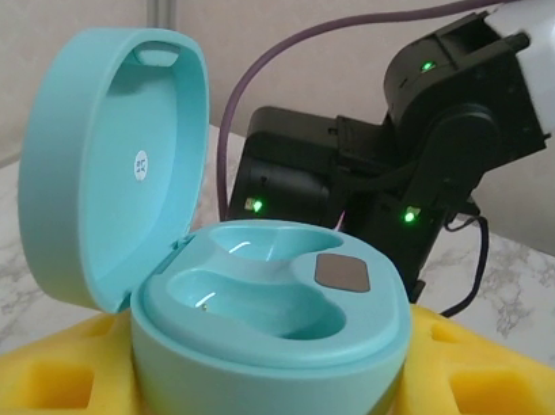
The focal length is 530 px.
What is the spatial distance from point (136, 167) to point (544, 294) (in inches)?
24.00

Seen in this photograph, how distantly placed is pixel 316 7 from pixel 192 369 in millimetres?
739

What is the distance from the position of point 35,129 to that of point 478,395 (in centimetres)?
7.0

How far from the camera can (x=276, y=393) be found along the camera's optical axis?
0.208 feet

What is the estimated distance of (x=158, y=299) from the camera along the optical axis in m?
0.075

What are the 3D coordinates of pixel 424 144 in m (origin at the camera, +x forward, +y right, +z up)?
(0.253, 0.070, 0.030)

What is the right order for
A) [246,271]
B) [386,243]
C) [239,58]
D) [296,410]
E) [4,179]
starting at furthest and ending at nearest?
1. [239,58]
2. [4,179]
3. [386,243]
4. [246,271]
5. [296,410]

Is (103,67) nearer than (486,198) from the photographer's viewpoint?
Yes

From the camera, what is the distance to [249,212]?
0.293 metres

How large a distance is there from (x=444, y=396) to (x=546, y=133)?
0.229m

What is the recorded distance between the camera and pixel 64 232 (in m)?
0.072

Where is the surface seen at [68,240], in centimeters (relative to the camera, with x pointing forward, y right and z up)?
(7.3, -2.9, -0.5)

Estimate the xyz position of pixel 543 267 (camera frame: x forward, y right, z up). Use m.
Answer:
(0.643, 0.319, -0.072)

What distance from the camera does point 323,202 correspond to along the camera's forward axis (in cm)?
28.9

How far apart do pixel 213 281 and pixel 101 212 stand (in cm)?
2.2

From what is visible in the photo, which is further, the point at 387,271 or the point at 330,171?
the point at 330,171

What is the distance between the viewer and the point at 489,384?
0.234 feet

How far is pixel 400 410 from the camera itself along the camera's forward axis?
69mm

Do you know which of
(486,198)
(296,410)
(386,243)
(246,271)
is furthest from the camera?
(486,198)

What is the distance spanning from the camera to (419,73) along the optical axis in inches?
10.28

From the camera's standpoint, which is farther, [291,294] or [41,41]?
[41,41]

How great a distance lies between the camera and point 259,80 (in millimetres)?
834
